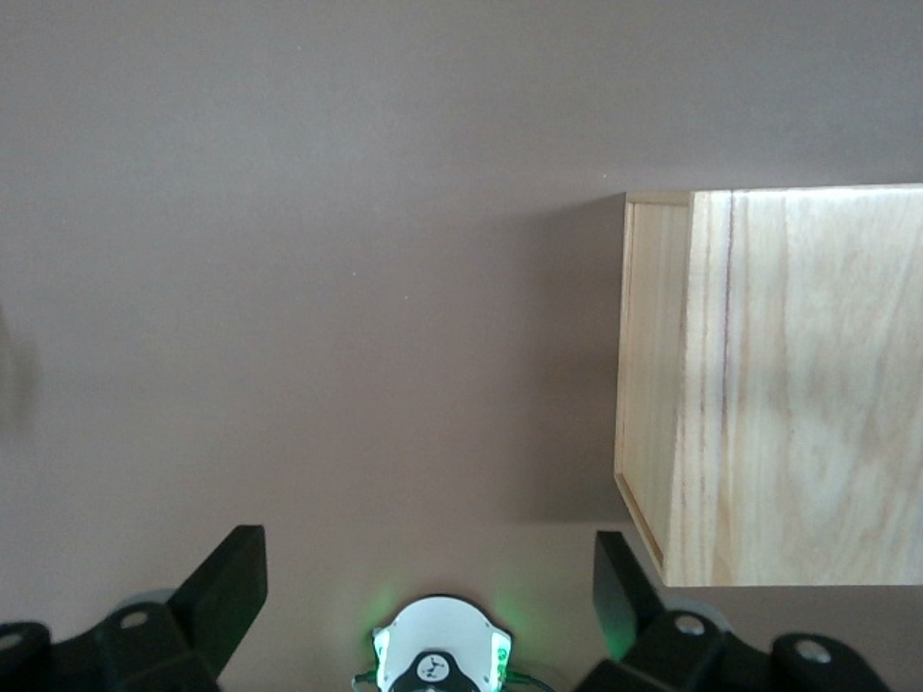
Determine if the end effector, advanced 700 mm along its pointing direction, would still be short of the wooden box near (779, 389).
Nope
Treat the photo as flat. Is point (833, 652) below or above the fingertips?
Below
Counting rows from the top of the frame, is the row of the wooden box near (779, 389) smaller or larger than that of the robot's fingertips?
Smaller
